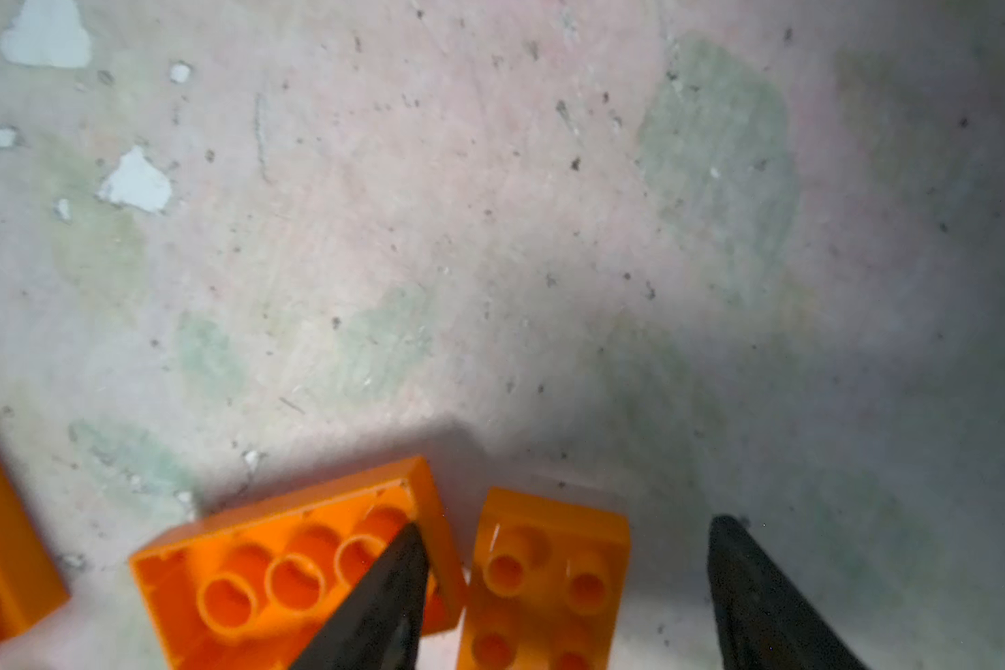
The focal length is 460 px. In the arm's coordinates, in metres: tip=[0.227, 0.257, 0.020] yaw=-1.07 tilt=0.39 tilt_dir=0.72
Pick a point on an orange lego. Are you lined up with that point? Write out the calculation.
Orange lego: at (246, 577)
Going straight down, the gripper lands at: (558, 541)
Gap right in the picture ≈ -0.060 m
Gap up in the picture ≈ -0.003 m
Picture right, in the arm's axes = (cos(yaw), sin(yaw)) = (cos(-1.07), sin(-1.07)) = (0.480, -0.877)
Picture up, in the arm's axes = (-sin(yaw), cos(yaw)) = (0.877, 0.480)
Move = gap right × picture right + gap up × picture up = -0.060 × (0.480, -0.877) + (-0.003) × (0.877, 0.480) = (-0.031, 0.051) m
New position = tip + move = (0.227, 0.257) + (-0.031, 0.051) = (0.196, 0.308) m
Distance to move = √((-0.031)² + 0.051²) = 0.060 m
Lined up (within 0.02 m)? 0.060 ≥ 0.02, so no
